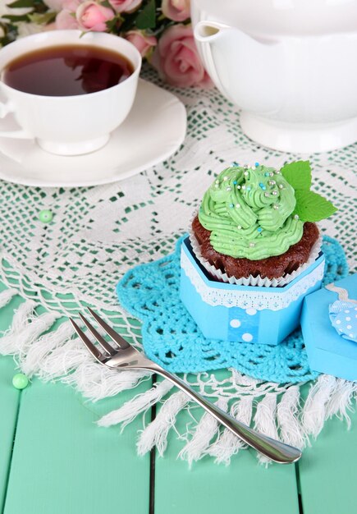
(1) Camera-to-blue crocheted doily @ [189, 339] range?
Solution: It's roughly 0.629 m from the lens.
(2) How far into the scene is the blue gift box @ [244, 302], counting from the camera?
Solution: Depth: 0.607 m.
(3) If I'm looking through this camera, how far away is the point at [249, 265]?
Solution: That's 0.605 m.
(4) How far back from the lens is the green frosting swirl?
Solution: 0.596 m.
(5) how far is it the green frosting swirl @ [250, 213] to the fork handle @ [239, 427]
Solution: I get 0.110 m.
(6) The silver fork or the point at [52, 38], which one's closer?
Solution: The silver fork, it seems.
